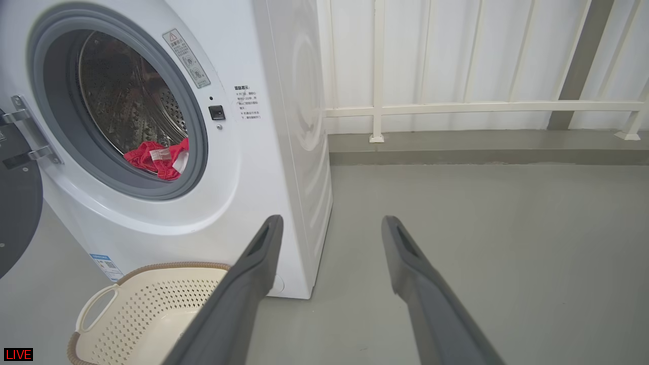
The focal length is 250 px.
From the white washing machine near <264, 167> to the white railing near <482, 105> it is 1008 mm.
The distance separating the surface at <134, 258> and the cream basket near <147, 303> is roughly 109 mm.
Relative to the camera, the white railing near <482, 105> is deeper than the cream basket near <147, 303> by 454 mm.
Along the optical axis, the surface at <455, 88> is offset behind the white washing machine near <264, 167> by 623 mm.
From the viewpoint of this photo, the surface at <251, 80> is 315 mm away.
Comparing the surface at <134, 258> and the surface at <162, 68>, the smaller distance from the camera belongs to the surface at <162, 68>.
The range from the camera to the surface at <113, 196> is 494 mm.
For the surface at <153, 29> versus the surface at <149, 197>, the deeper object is the surface at <149, 197>.
